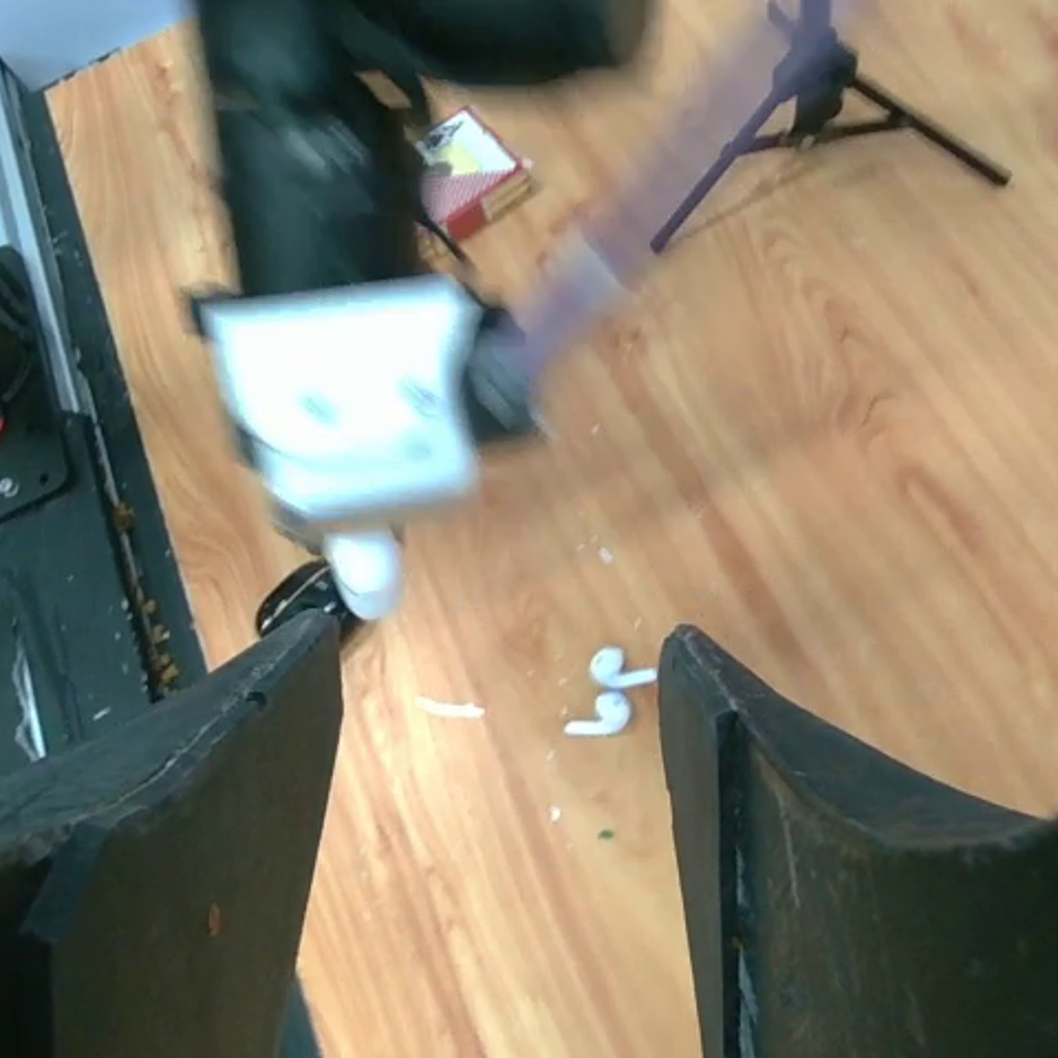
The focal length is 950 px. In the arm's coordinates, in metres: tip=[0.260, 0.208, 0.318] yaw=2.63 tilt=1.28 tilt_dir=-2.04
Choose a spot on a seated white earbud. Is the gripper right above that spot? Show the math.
Seated white earbud: at (611, 706)
Spot straight below the gripper: (633, 825)
Offset right in the picture ≈ -0.007 m
Offset up in the picture ≈ 0.052 m
Picture right, in the arm's axes = (cos(yaw), sin(yaw)) = (cos(2.63), sin(2.63)) = (-0.872, 0.490)
Picture up, in the arm's axes = (-sin(yaw), cos(yaw)) = (-0.490, -0.872)
Move = offset right * picture right + offset up * picture up = -0.007 * (-0.872, 0.490) + 0.052 * (-0.490, -0.872) = (-0.019, -0.049) m
Goal = tip + move = (0.260, 0.208) + (-0.019, -0.049) = (0.241, 0.159) m
Distance to move = sqrt((-0.019)^2 + (-0.049)^2) = 0.053 m
Lined up (within 0.02 m)? 0.053 >= 0.02, so no
